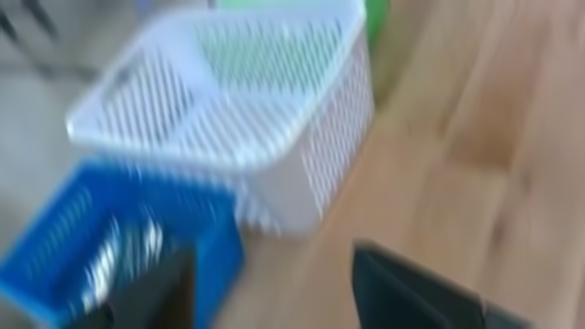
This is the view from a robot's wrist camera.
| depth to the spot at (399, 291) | 3 inches. |
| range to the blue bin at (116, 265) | 13 inches. |
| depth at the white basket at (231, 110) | 16 inches. |
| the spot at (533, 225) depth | 11 inches. |
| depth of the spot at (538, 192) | 11 inches. |
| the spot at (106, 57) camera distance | 105 inches. |
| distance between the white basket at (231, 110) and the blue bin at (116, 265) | 7 inches. |
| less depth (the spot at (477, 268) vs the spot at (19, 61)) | The spot at (477, 268). |
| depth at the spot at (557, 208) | 11 inches. |
